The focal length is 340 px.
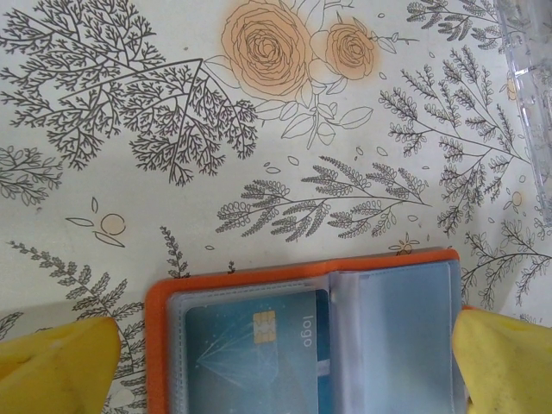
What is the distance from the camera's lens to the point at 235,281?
0.127 meters

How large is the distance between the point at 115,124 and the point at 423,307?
5.77 inches

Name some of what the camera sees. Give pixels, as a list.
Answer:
- clear plastic rack (526, 86)

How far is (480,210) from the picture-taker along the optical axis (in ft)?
0.619

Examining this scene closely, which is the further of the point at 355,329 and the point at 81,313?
the point at 355,329

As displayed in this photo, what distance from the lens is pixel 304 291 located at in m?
0.128

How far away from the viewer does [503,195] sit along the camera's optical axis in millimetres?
197

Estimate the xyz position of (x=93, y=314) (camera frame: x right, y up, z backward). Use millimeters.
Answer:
(-60, -35, -108)

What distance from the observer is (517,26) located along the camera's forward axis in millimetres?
205

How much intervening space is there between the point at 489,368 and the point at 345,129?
10.5 centimetres

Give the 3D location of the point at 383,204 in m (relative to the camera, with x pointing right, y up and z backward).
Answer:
(0.050, 0.001, -0.159)

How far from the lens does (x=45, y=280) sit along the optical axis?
103mm

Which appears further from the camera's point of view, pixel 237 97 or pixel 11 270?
pixel 237 97

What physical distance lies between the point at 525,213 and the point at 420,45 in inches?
4.84

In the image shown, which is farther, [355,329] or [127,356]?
[355,329]

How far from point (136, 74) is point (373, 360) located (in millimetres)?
145

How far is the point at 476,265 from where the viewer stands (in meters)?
0.186

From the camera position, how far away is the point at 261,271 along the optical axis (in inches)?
5.21
